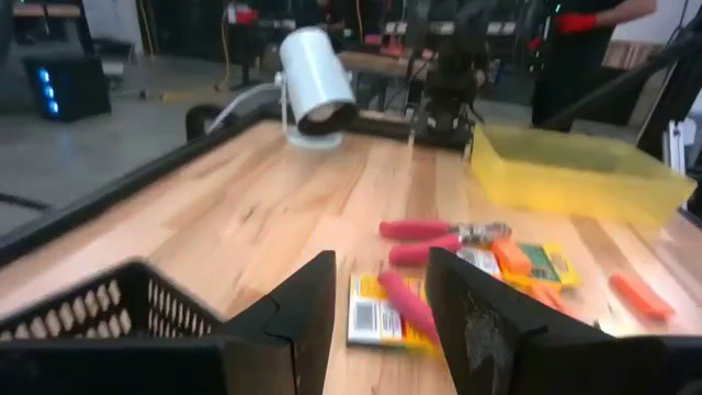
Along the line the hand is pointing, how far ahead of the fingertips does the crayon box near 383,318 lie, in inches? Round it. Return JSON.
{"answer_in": 5}
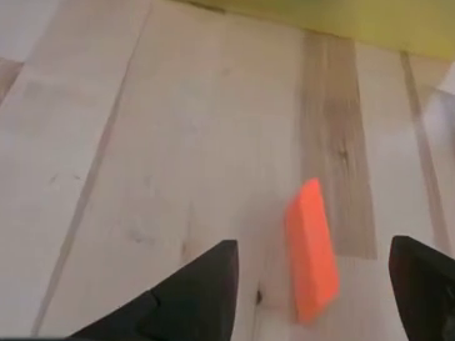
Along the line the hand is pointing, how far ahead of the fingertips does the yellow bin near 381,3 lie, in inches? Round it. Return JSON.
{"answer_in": 7}
